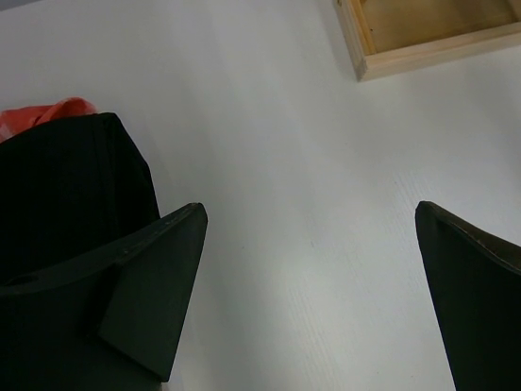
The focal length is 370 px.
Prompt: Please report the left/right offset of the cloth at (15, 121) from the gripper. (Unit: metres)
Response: left 0.251

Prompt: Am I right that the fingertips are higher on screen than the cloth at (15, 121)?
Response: no

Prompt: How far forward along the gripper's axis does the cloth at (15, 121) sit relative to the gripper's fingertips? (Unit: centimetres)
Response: 14.5

